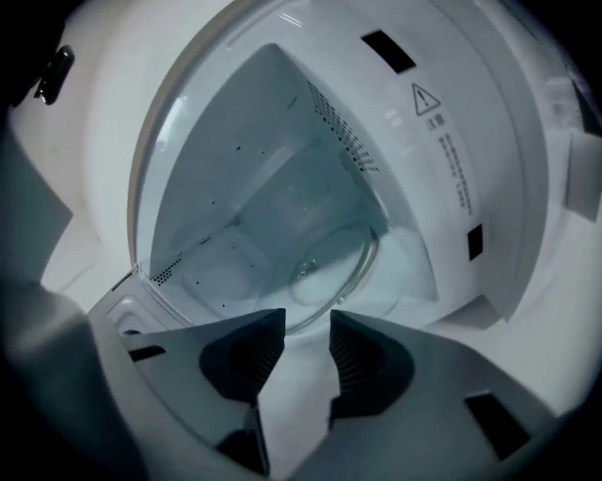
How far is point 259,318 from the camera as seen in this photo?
0.251 feet

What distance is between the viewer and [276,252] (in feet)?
1.20

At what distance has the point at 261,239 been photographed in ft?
1.17

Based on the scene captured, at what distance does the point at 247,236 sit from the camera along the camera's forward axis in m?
0.35

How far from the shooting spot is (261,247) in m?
0.36

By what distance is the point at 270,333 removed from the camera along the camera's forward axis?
0.267 ft

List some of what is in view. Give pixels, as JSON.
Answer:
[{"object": "turntable plate", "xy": [332, 271]}]
